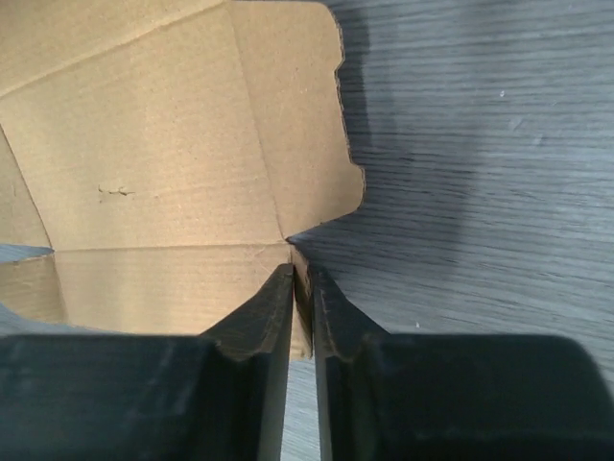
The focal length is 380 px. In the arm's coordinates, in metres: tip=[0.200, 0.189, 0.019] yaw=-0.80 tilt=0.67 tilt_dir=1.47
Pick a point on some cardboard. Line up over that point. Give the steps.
Cardboard: pixel (174, 141)
Where the gripper would land: (305, 271)
Error right in the image ≈ -0.064 m
Error up in the image ≈ 0.047 m
Image right, in the arm's axes = (cos(yaw), sin(yaw)) = (cos(-0.80), sin(-0.80)) = (0.697, -0.717)
Image up, in the arm's axes = (-sin(yaw), cos(yaw)) = (0.717, 0.697)
Move = error right × image right + error up × image up = -0.064 × (0.697, -0.717) + 0.047 × (0.717, 0.697) = (-0.011, 0.079) m
Target = tip + move = (0.200, 0.189) + (-0.011, 0.079) = (0.189, 0.268) m
Length of the move = √((-0.011)² + 0.079²) = 0.080 m
Lined up already (within 0.02 m)? 0.080 ≥ 0.02, so no
